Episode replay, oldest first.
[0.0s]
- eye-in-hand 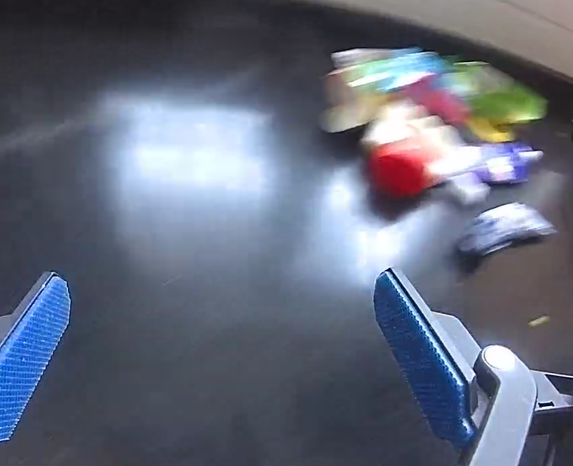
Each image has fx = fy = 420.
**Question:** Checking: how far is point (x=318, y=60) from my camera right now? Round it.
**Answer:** 45 cm

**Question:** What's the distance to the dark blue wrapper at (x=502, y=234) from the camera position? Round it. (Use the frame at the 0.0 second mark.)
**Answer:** 35 cm

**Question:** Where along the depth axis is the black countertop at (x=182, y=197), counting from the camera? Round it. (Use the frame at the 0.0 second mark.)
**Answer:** 32 cm

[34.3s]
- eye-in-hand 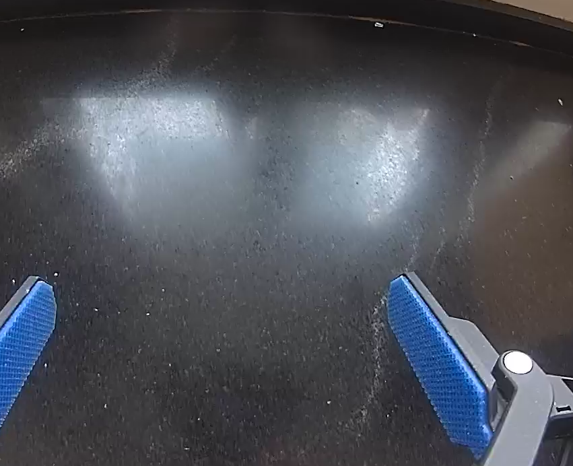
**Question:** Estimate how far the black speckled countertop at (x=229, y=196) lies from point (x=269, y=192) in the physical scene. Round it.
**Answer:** 3 cm

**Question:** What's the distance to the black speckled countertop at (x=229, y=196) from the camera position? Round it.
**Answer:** 30 cm

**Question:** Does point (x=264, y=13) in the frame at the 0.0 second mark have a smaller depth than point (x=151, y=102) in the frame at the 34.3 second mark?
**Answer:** no

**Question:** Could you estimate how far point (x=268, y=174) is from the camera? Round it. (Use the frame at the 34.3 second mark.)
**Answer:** 31 cm

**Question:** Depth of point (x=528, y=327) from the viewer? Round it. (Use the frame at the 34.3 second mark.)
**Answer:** 29 cm

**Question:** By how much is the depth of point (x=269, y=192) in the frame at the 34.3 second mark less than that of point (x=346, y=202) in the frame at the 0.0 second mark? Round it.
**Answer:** 5 cm

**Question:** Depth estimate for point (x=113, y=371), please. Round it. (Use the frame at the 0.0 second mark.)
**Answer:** 24 cm

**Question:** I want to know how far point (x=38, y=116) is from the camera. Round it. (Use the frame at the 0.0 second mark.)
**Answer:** 32 cm

